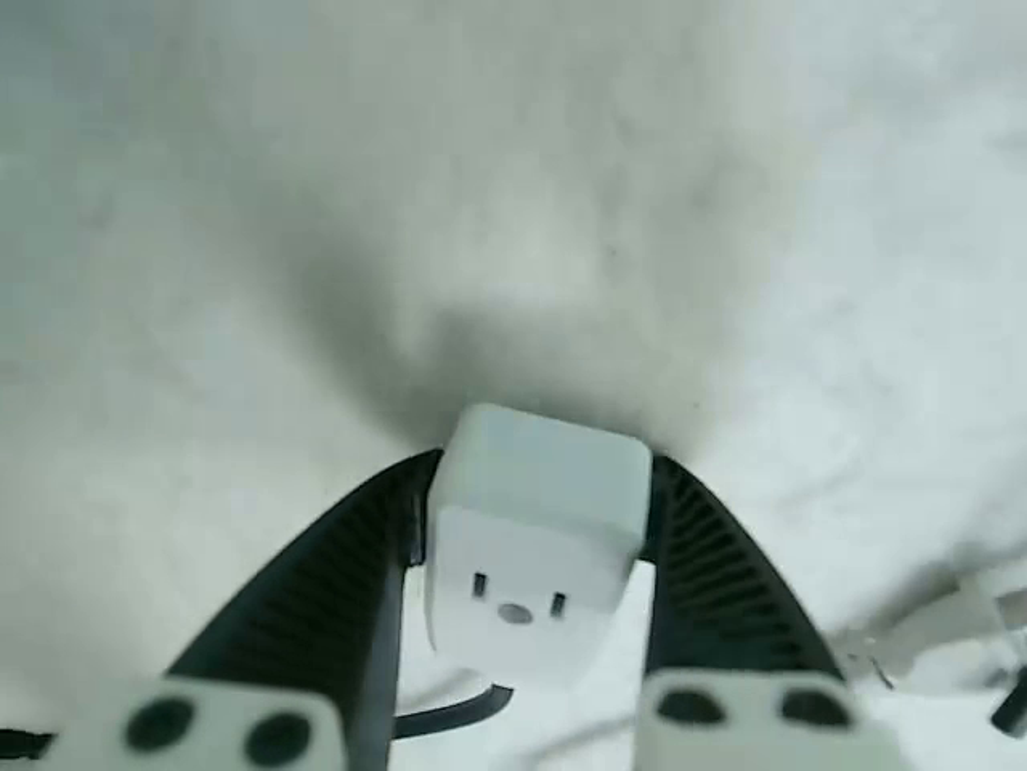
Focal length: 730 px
(1) I need the width of the white cube socket. Use cm.
Solution: About 3.2 cm.
(2) Estimate the camera's range to the white cube socket. Use cm.
Solution: About 10.7 cm.
